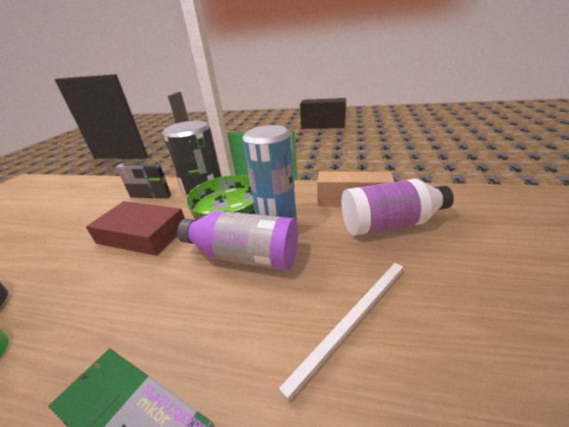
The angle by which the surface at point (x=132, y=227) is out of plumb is 90 deg.
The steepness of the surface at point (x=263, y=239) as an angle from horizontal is 46 deg.
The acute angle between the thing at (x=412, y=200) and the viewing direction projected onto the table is 84 deg.
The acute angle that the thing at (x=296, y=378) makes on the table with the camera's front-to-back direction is 49 deg.
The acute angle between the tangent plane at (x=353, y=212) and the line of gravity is 1 deg.
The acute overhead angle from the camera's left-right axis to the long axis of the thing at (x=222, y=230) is 17 deg.
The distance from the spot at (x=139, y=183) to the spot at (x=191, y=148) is 4.9 inches.
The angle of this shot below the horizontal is 34 deg.
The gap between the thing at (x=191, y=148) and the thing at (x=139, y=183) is 0.7 inches.
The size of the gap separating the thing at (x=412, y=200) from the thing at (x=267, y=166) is 2.5 inches.
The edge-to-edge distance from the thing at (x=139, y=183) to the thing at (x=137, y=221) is 2.3 inches.
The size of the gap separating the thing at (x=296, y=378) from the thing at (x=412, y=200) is 1.9 inches.
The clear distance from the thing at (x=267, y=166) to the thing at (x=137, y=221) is 4.3 inches.
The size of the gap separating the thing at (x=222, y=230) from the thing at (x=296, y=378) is 3.0 inches.
